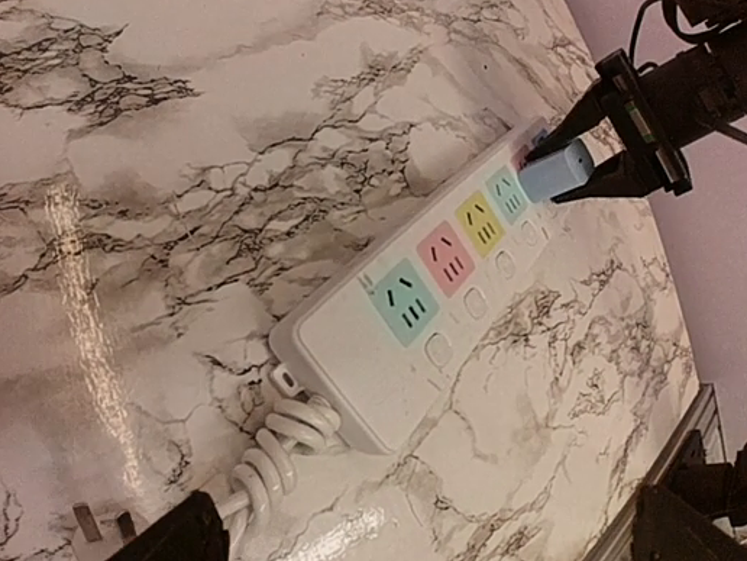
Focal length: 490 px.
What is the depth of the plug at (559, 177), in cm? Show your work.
True size ≈ 2.9 cm
Edge pixels: (548, 155), (566, 192)
Size in pixels = sqrt((566 - 548)^2 + (192 - 155)^2) = 41 px
Depth = focal length * true size / size in pixels = 490 * 2.9 / 41 = 34.7 cm
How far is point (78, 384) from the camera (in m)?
0.16
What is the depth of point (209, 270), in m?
0.21
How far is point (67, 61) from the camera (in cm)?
17.8
